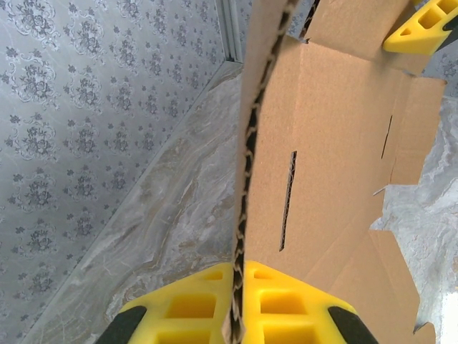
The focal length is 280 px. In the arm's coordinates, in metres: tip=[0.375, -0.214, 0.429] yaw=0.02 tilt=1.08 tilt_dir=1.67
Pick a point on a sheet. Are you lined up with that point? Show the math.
Sheet: pixel (329, 143)
Spot straight below the gripper: (236, 278)
Offset right in the image ≈ 0.055 m
Offset up in the image ≈ 0.100 m
Image right, in the arm's axes = (cos(yaw), sin(yaw)) = (cos(0.02), sin(0.02)) = (1.000, 0.020)
Image up, in the arm's axes = (-sin(yaw), cos(yaw)) = (-0.020, 1.000)
Move = offset right × image right + offset up × image up = 0.055 × (1.000, 0.020) + 0.100 × (-0.020, 1.000) = (0.053, 0.101) m
Goal = tip + move = (0.375, -0.214) + (0.053, 0.101) = (0.428, -0.113) m
Length of the move = √(0.053² + 0.101²) = 0.114 m
Lined up (within 0.02 m)? 0.114 ≥ 0.02, so no
